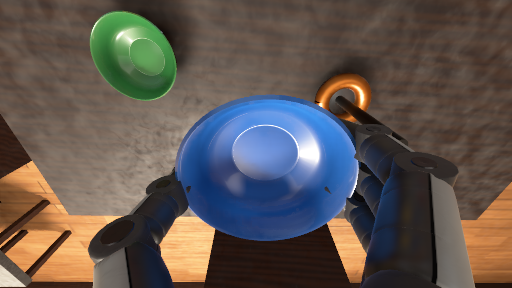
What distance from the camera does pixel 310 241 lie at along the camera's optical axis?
0.749m

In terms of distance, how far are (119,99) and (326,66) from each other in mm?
473

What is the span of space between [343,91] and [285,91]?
0.128 m

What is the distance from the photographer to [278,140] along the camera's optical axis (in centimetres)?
13.8

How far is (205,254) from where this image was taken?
2.051 meters

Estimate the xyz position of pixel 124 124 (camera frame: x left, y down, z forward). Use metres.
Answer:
(0.326, -0.048, 0.470)

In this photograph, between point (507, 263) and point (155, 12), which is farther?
point (507, 263)

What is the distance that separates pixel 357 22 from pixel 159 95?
415 millimetres

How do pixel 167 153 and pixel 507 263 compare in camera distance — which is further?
pixel 507 263

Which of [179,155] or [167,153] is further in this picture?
[167,153]

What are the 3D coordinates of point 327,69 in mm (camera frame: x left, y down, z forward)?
(-155, -161, 410)

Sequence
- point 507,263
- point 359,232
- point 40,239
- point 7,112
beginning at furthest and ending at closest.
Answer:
point 507,263 > point 40,239 > point 7,112 > point 359,232

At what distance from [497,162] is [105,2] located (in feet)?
3.391

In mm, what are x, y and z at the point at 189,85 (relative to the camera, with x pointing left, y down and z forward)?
(149, -131, 424)

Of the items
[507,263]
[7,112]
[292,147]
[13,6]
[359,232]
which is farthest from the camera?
[507,263]

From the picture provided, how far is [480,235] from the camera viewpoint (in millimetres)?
1935

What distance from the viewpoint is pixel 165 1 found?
13.71 inches

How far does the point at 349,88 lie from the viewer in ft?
1.296

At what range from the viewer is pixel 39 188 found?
1.556 m

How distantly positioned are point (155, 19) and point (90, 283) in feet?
10.753

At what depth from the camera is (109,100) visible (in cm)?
43.9

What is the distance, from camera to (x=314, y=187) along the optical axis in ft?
0.474

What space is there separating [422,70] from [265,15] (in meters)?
0.360
